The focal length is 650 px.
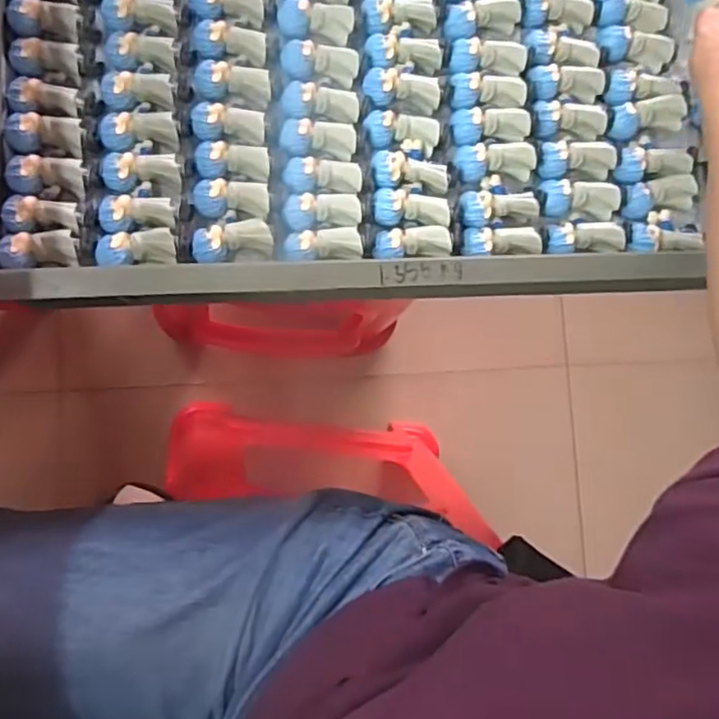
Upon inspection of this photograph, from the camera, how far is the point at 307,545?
1.431 feet

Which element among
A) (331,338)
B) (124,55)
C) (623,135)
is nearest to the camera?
(124,55)

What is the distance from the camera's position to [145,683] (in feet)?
1.327

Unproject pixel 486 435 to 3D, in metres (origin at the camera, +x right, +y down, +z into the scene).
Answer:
(0.204, 0.113, 1.103)

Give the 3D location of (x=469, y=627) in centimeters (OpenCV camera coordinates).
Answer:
(4.1, 10.1, 27.0)

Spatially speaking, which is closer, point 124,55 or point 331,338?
point 124,55

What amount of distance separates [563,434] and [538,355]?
0.133 metres

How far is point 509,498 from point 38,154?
2.941 feet

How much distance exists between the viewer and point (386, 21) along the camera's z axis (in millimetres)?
459

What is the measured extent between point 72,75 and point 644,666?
18.23 inches

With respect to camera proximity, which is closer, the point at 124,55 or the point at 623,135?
the point at 124,55

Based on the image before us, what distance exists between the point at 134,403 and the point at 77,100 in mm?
626

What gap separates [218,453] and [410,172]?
43.2cm

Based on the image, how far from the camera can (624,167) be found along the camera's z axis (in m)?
0.493

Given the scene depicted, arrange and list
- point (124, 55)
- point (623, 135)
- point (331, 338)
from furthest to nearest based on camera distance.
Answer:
point (331, 338)
point (623, 135)
point (124, 55)

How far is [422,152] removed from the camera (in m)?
0.465

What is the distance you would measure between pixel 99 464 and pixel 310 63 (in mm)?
725

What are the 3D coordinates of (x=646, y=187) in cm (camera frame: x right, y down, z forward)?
(21.8, -13.6, 49.9)

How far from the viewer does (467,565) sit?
0.435 m

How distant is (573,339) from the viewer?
1.080 meters

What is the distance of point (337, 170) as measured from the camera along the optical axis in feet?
1.463

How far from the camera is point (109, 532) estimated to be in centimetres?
41.8
